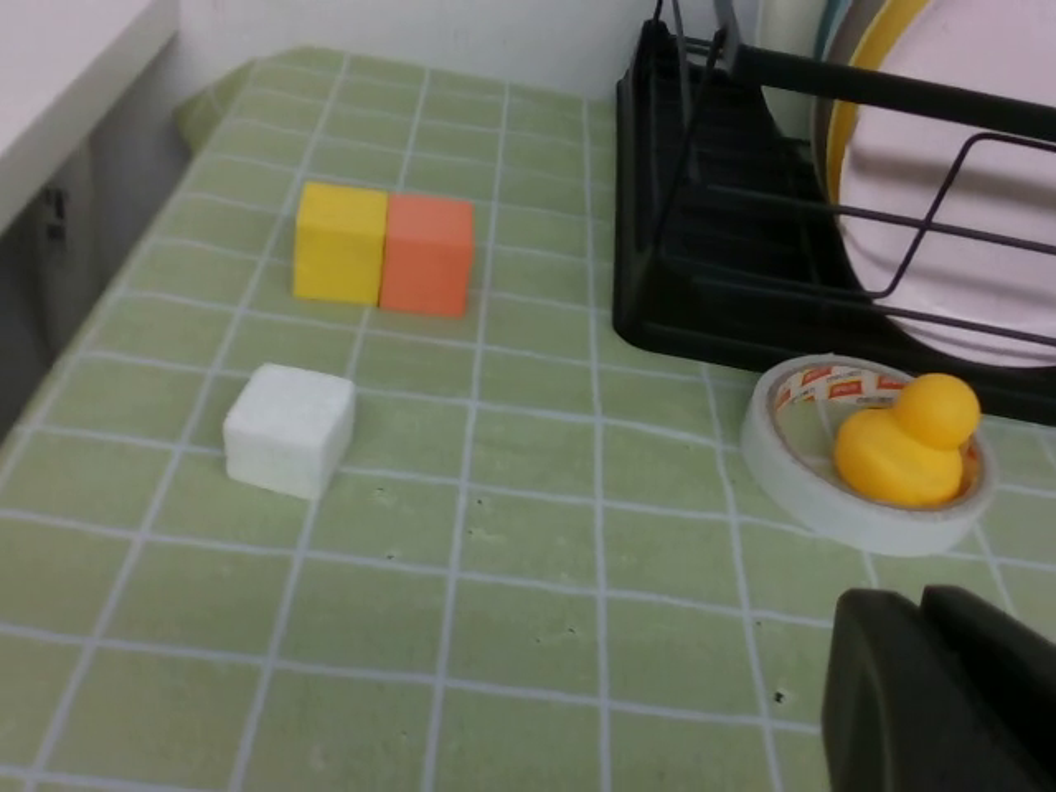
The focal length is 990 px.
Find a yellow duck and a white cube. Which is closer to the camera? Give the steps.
Yellow duck: at (905, 439), depth ~ 33.8 cm
White cube: at (292, 428), depth ~ 29.4 cm
Compare the depths: 29.4 < 33.8
Closer to the camera: white cube
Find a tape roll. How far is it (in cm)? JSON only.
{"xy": [792, 484], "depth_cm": 33.0}
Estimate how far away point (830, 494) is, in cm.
32.3
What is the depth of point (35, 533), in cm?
28.4
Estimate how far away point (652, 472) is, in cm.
33.9
